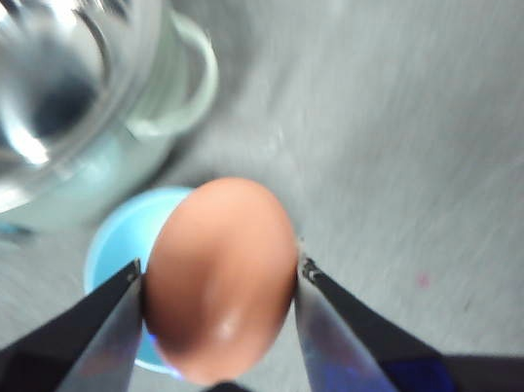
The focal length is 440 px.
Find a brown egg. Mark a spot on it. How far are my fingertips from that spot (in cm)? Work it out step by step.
Where the fingertips would meet: pixel (219, 270), depth: about 13.4 cm
Brown egg: pixel (219, 278), depth: about 11.1 cm
Forward = object depth - fingertip depth = 11.1 - 13.4 = -2.3 cm
Right of the fingertips: about 0.0 cm
Down from the fingertips: about -0.2 cm
Total distance = sqrt(forward^2 + right^2 + down^2) = sqrt((-2.3)^2 + 0.0^2 + (-0.2)^2) = 2.3 cm
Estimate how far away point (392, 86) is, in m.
0.368
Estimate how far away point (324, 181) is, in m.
0.359
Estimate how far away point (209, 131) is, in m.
0.367
